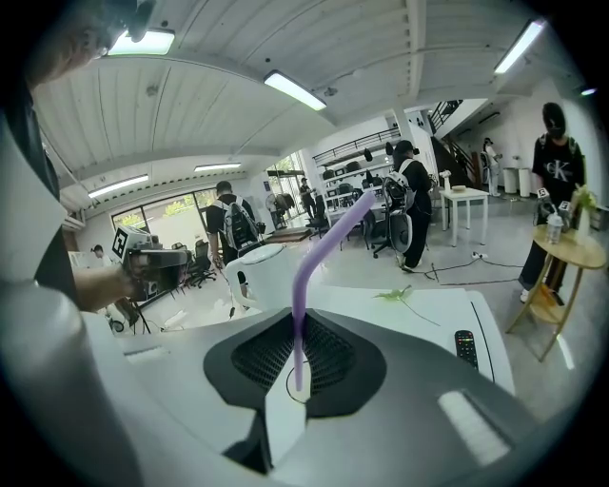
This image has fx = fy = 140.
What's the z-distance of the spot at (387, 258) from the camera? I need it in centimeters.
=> 195.7 centimeters
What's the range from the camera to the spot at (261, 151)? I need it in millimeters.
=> 3520 millimeters
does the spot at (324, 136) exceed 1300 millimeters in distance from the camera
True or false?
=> true
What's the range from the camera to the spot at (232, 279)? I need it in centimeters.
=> 39.9 centimeters
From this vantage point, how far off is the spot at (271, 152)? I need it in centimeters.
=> 379.0 centimeters
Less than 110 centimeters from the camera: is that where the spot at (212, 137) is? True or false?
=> false
